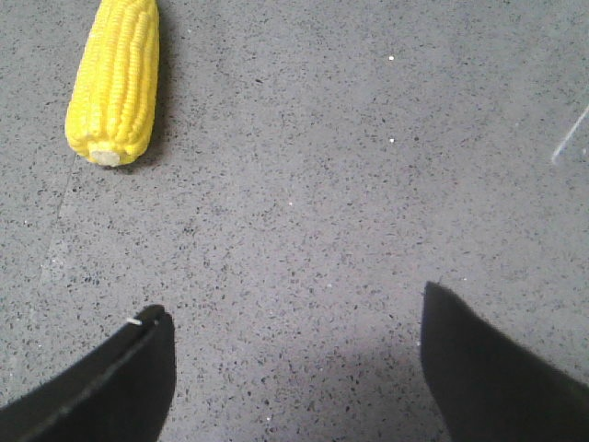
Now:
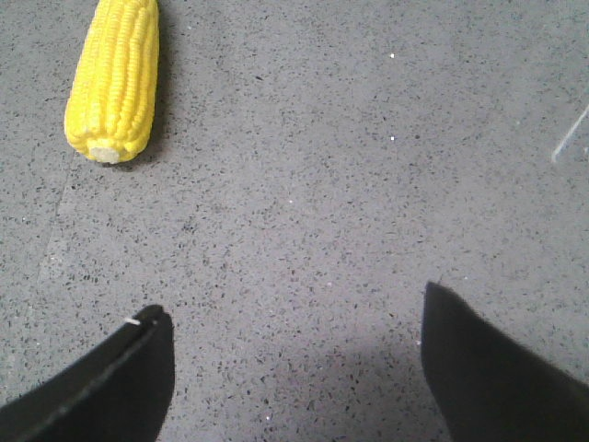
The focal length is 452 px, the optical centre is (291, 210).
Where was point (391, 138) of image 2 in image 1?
[390, 140]
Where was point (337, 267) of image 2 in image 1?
[337, 268]
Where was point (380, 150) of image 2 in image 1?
[379, 152]
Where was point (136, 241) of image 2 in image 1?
[137, 243]
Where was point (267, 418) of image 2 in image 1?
[267, 419]
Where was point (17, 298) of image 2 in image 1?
[19, 301]
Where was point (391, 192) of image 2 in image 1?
[390, 194]
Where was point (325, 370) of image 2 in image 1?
[325, 371]
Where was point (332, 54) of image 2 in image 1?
[331, 57]
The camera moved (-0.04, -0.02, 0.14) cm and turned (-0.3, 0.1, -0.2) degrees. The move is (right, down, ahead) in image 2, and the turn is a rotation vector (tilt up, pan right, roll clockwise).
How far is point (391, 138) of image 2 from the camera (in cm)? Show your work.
Same point in image 1: (390, 140)
Lens distortion: small
With the camera's turn undone = (390, 140) rotated by (0.3, -0.1, 0.2) degrees = (390, 138)
Disparity in x = 390 - 391 = -1 px, too small to triangulate
Depth ≈ 31.8 cm
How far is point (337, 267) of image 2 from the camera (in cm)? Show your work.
Same point in image 1: (337, 268)
Lens distortion: small
With the camera's turn undone = (337, 268) rotated by (0.3, -0.1, 0.2) degrees = (336, 266)
Disparity in x = 336 - 337 = -1 px, too small to triangulate
Depth ≈ 27.0 cm
